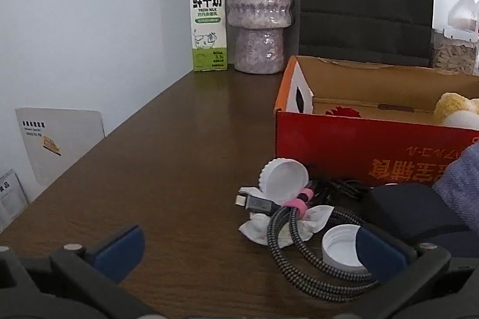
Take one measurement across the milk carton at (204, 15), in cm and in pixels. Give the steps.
Real span ≈ 7.0 cm
Opposite edges: (190, 16), (225, 15)
Span in pixels = sqrt((225 - 190)^2 + (16 - 15)^2) = 35 px
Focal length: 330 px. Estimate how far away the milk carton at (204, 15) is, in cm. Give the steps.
Depth = focal length * real span / span in pixels = 330 * 7.0 / 35 = 66.0 cm
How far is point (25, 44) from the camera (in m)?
0.871
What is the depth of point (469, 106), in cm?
34.4
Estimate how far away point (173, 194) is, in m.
0.300
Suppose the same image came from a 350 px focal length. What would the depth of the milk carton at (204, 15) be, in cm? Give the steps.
Depth = focal length * real span / span in pixels = 350 * 7.0 / 35 = 70.0 cm
